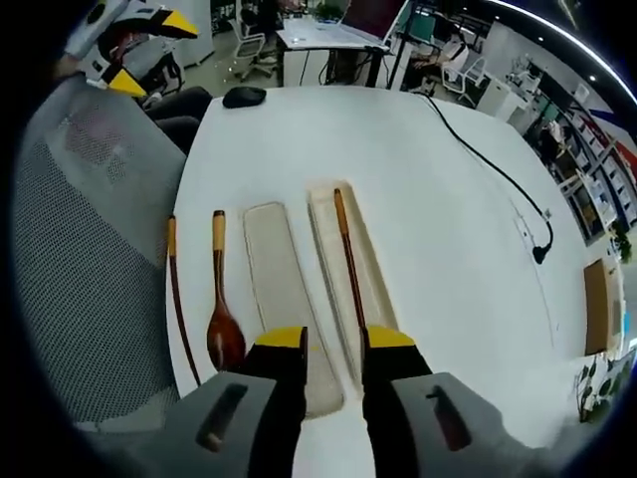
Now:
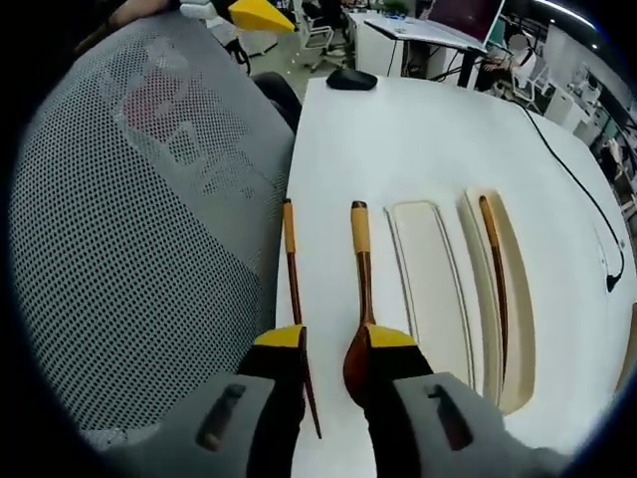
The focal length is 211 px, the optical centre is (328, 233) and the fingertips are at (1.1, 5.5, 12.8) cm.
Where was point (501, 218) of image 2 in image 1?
[352, 207]
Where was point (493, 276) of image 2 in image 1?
[341, 260]
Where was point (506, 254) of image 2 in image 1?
[358, 239]
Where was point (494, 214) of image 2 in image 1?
[346, 204]
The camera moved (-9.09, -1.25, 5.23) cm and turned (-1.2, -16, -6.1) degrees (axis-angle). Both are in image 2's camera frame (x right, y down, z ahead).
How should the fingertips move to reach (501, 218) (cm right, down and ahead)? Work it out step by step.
Match in image 1: (352, 207)
Lens distortion: too large to triangulate
Estimated depth ≈ 17.4 cm
Right of the camera ≈ 18.9 cm
Down from the camera ≈ -1.6 cm
From the fingertips = (right, down, depth) − fingertips = (18.9, -1.6, 17.4) − (1.1, 5.5, 12.8) = (17.8, -7.1, 4.6) cm
Between the fingers? no
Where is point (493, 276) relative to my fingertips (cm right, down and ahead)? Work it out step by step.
Match in image 1: (341, 260)
Lens distortion: too large to triangulate
Estimated depth ≈ 15.5 cm
Right of the camera ≈ 15.9 cm
Down from the camera ≈ 4.1 cm
From the fingertips = (right, down, depth) − fingertips = (15.9, 4.1, 15.5) − (1.1, 5.5, 12.8) = (14.8, -1.4, 2.7) cm
Between the fingers? no
